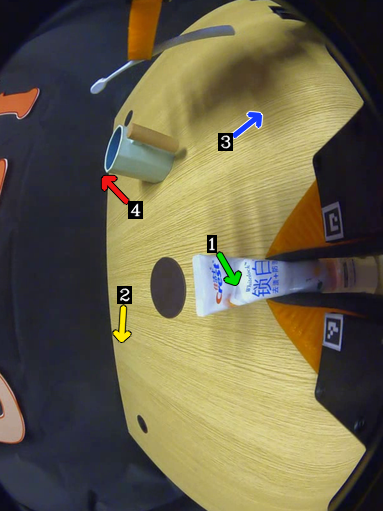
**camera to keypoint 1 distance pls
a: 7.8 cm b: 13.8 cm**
b: 13.8 cm

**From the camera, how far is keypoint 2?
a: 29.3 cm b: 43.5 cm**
b: 43.5 cm

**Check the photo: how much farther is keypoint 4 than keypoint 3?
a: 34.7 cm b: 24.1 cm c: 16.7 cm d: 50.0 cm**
a: 34.7 cm

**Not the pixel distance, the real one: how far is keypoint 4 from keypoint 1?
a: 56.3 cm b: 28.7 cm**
a: 56.3 cm

